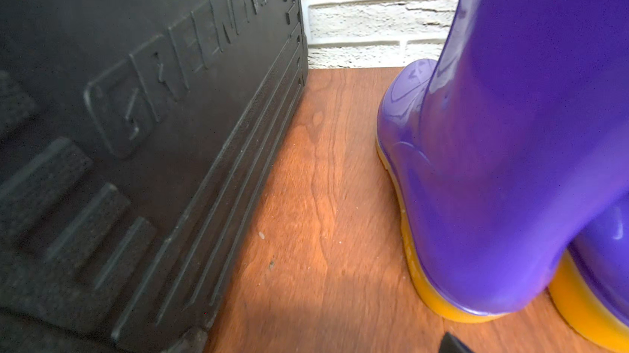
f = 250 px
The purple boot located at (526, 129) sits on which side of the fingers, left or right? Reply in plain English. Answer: Pretty sure it's right.
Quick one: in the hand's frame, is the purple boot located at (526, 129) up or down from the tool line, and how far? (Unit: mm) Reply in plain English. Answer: The purple boot located at (526, 129) is 74 mm up.
